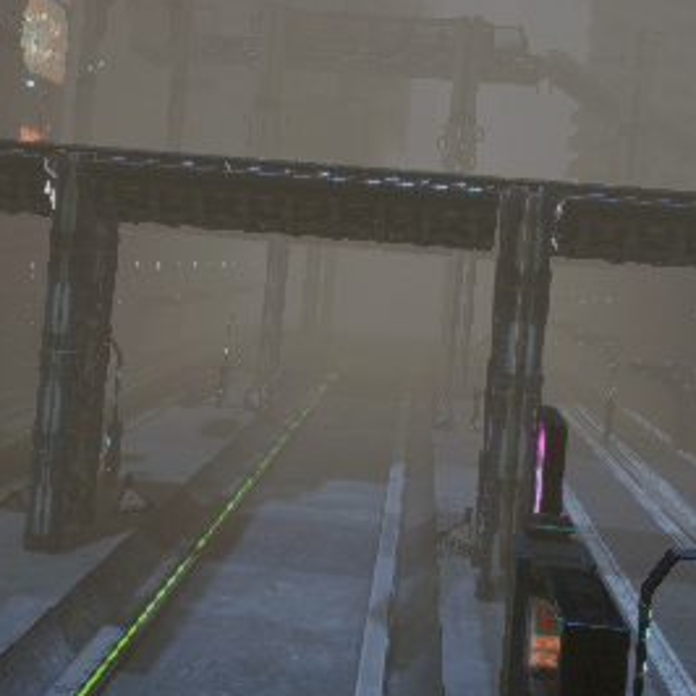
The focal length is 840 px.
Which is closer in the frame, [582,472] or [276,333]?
[582,472]

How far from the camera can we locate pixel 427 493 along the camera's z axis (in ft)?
124

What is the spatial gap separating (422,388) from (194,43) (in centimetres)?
3528

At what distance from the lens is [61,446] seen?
25.7m

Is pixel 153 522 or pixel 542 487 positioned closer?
pixel 542 487

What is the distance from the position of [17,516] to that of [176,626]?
8032mm

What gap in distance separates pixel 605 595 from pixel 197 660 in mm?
11523

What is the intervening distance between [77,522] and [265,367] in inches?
1356

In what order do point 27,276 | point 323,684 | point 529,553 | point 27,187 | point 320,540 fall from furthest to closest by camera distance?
point 27,276
point 320,540
point 27,187
point 323,684
point 529,553

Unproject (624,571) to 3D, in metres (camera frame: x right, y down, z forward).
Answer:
(9.12, 7.12, 28.53)

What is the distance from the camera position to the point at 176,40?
63604 mm

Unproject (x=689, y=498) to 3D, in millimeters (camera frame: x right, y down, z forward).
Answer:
(15348, 6454, 38357)

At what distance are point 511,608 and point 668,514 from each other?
19074mm

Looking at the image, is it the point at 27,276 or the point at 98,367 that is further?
the point at 27,276

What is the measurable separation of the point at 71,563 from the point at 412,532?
1326cm

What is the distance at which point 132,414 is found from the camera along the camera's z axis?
4654 centimetres

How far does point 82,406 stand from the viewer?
88.3 feet

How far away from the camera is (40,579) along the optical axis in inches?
961

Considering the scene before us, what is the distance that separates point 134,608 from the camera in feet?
78.5

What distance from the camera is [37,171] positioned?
24.6 meters

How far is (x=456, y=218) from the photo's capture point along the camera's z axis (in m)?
23.6

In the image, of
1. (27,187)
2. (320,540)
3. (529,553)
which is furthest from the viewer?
(320,540)

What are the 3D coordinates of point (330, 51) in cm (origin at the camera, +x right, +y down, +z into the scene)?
(-144, -2594, 6959)
